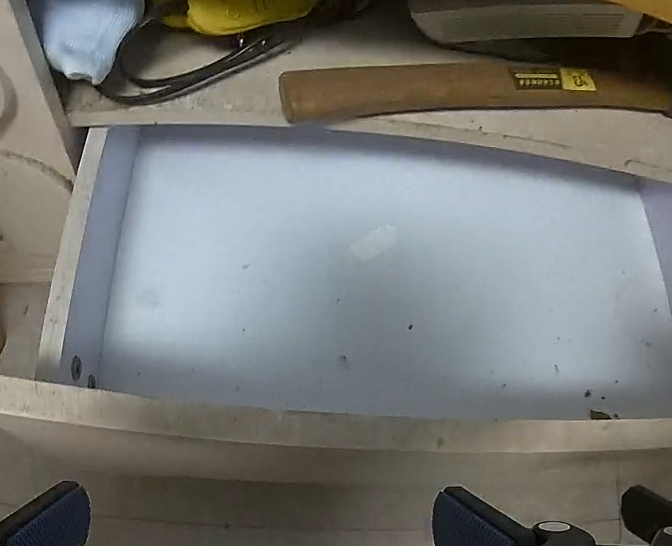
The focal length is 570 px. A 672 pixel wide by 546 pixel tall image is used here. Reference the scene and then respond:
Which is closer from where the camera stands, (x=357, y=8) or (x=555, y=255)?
(x=357, y=8)

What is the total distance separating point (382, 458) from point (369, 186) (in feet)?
0.668

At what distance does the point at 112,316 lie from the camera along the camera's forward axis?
331 mm

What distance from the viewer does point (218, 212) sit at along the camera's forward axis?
374 mm

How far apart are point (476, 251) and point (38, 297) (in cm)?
35.0

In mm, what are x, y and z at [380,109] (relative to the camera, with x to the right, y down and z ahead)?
(25, -89, 304)

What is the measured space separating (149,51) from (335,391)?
0.232 metres

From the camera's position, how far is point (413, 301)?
363 mm

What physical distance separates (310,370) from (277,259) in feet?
0.247

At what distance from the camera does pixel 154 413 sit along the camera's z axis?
21.4 cm

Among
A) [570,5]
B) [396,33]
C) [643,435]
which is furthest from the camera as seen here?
[396,33]

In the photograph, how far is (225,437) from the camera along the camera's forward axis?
0.219 m

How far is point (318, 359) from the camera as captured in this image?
337 mm

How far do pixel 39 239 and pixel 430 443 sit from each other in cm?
29.8

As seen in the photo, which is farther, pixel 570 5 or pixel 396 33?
pixel 396 33

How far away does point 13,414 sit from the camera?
19.1cm

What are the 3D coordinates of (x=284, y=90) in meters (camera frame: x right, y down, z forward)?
(-0.025, -0.096, 0.290)

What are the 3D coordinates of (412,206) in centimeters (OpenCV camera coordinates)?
(5.3, -4.7, 39.6)

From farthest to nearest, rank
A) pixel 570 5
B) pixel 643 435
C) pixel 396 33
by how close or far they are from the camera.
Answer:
pixel 396 33, pixel 570 5, pixel 643 435

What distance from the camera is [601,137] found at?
340mm

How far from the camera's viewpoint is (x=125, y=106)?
300 mm

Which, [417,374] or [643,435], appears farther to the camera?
[417,374]

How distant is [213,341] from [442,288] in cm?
14.8
